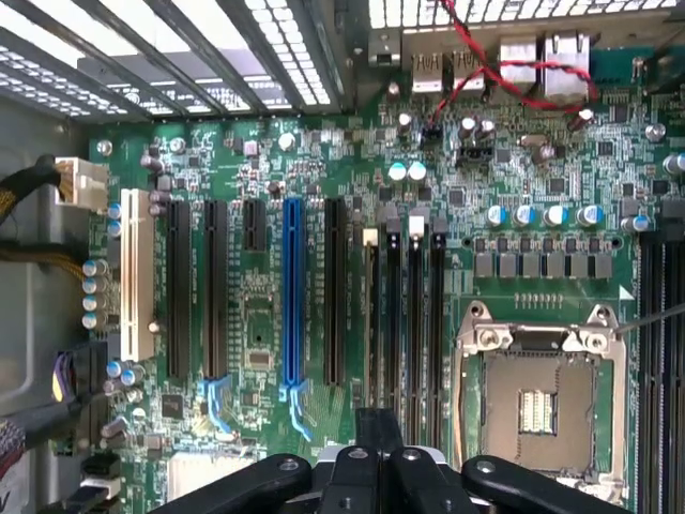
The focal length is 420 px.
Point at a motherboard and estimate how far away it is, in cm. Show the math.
Pixel: (310, 270)
Opposite edges: (87, 284), (637, 278)
Size in pixels = √((637 - 87)² + (284 - 278)²) = 550 px
Actual size ≈ 26.9 cm
Distance = focal length × actual size / size in pixels = 420 × 26.9 / 550 = 20.5 cm
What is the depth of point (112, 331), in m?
0.22
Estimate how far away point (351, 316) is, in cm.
20.8
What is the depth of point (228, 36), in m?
0.14
